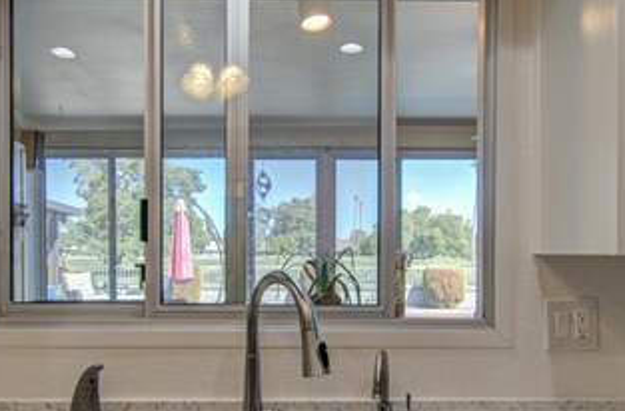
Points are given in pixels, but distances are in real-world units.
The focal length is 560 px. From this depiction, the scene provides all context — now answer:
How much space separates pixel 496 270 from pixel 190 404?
832 millimetres

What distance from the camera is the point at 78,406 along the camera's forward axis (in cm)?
120

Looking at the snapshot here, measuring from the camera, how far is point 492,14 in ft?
4.90

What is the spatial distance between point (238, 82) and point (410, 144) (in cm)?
211

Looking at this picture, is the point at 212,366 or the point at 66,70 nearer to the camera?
the point at 212,366

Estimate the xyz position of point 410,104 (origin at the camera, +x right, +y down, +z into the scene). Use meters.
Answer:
(0.33, -0.34, 1.93)

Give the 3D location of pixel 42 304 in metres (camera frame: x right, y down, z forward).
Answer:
(-0.71, 0.26, 1.42)

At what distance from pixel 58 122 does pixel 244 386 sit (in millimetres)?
1181

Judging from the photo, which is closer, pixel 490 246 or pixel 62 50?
pixel 490 246

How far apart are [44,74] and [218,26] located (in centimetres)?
59

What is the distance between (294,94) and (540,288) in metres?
1.37

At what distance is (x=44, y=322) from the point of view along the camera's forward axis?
139cm

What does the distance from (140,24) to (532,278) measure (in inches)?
50.8

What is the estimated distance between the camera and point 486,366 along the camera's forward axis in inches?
54.4

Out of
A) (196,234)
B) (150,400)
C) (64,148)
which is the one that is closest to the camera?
(150,400)

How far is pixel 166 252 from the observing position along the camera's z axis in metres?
1.50

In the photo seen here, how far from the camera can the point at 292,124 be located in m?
2.09

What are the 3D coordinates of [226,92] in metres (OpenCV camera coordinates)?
(-0.23, -0.29, 1.49)

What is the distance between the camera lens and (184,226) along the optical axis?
157 cm

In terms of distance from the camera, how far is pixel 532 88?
1.45 metres

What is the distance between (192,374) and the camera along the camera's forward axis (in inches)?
53.0

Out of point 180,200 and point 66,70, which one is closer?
point 180,200

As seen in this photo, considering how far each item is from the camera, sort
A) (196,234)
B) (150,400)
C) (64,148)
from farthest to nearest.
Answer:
1. (64,148)
2. (196,234)
3. (150,400)
